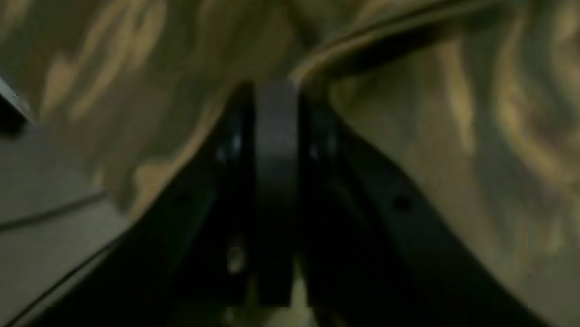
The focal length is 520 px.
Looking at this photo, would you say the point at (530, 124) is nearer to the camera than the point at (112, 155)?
Yep
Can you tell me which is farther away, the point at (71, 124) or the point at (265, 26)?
The point at (71, 124), by depth.
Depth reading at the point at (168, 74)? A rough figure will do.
Estimated at 22 cm.
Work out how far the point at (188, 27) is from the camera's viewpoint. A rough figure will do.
I'd say 21 cm.
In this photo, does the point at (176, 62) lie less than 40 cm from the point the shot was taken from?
Yep
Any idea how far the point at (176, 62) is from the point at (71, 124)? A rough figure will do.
Close to 6 cm.
